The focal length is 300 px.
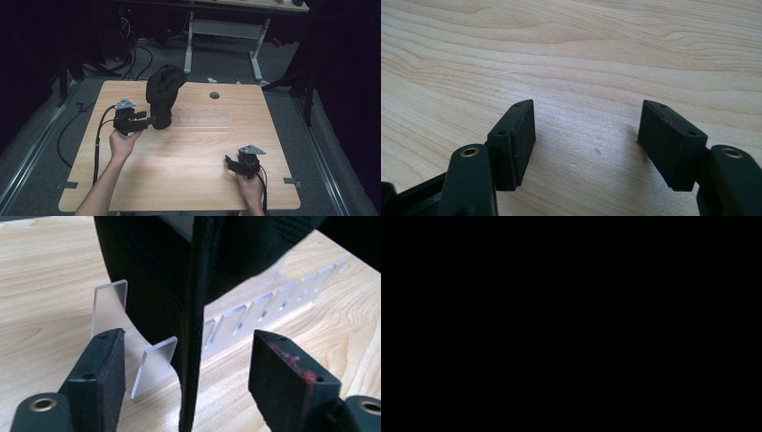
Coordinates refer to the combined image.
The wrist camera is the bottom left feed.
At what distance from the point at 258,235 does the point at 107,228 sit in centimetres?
15.7

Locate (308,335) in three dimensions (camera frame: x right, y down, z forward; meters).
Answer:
(0.134, 0.014, 0.360)

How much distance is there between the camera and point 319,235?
0.569 metres

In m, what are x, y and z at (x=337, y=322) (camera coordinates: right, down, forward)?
(0.182, -0.002, 0.396)

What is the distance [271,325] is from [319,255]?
22.8cm

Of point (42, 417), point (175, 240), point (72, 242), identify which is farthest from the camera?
point (72, 242)

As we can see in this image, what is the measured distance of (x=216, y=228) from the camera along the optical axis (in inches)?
3.68

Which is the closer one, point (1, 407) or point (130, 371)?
point (1, 407)

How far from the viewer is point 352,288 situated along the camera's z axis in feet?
1.528

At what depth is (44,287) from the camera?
0.948ft

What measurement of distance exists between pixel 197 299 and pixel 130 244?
0.124 m

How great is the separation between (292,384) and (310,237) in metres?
0.531

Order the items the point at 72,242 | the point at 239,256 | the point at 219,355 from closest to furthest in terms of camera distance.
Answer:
the point at 239,256 < the point at 219,355 < the point at 72,242

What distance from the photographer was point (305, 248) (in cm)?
51.7

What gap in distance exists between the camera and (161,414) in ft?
0.773

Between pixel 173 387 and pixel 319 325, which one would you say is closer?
pixel 173 387

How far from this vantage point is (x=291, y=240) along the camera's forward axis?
9.3 centimetres

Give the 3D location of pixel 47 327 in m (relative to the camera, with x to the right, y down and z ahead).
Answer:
(-0.128, 0.003, 0.257)

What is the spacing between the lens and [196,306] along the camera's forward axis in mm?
105

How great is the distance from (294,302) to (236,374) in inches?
4.80

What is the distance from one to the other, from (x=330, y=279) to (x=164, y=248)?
10.07 inches

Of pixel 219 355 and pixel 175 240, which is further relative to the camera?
pixel 219 355

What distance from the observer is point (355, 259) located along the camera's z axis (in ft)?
1.769
